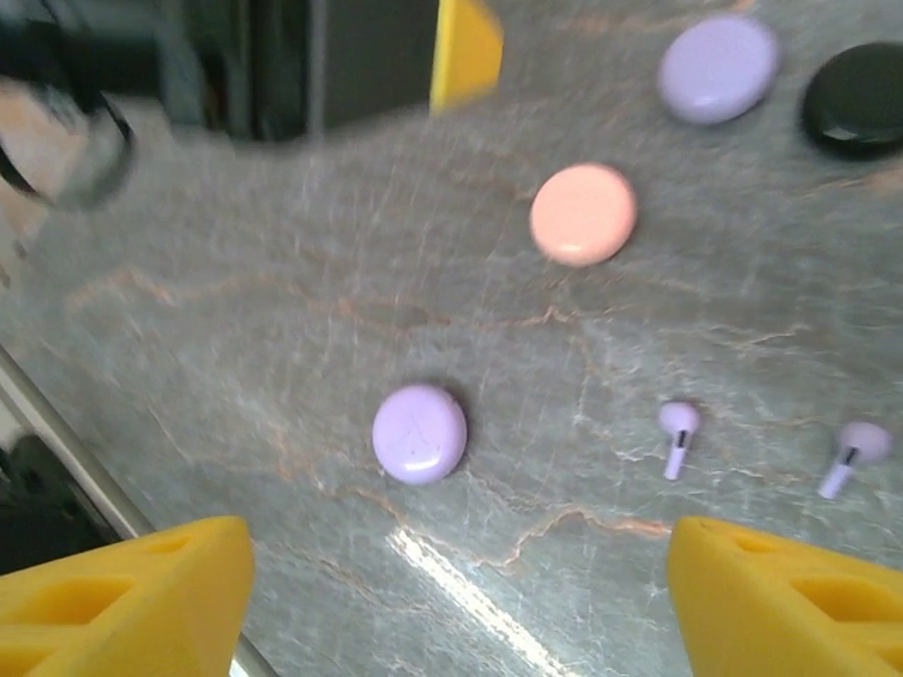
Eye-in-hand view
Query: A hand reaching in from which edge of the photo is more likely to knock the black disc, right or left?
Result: right
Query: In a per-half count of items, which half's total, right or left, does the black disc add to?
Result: right
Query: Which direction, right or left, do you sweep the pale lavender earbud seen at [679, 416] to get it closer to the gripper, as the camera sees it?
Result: left
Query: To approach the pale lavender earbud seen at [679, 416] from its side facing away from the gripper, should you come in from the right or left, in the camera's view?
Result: right
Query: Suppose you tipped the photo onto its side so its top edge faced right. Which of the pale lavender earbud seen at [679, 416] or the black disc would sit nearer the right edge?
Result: the black disc
